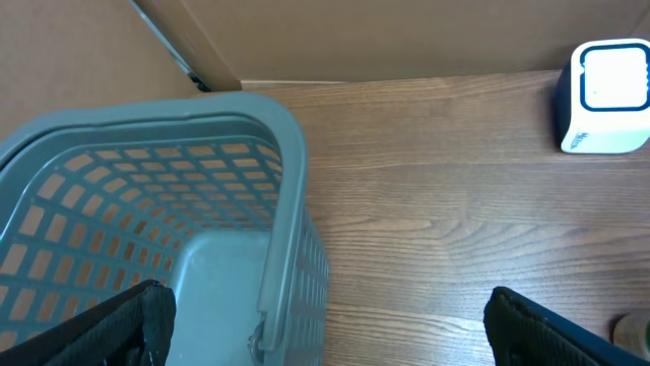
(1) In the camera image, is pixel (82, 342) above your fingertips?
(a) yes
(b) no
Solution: (b) no
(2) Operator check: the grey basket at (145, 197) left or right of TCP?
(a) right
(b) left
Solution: (b) left
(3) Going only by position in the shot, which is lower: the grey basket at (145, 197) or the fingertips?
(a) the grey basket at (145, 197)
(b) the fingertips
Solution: (b) the fingertips
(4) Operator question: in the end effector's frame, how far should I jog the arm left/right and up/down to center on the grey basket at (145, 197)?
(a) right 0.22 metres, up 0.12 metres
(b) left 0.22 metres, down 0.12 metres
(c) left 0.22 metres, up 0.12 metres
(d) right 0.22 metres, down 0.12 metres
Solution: (b) left 0.22 metres, down 0.12 metres
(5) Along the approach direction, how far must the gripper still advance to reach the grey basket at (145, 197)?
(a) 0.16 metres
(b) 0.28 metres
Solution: (b) 0.28 metres
